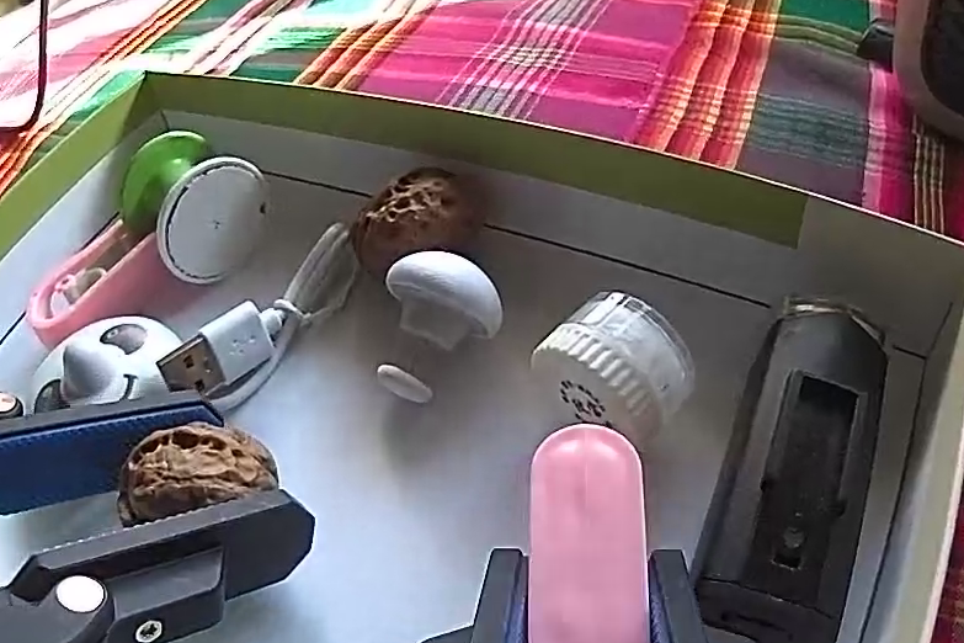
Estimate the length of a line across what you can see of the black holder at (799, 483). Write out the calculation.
True size: about 2.6 cm
Opposite edges: (724, 454), (866, 496)
Size in the image = sqrt((866 - 724)^2 + (496 - 454)^2) = 148 px
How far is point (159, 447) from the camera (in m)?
0.12
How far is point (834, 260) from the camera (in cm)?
15.0
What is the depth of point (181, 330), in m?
0.17
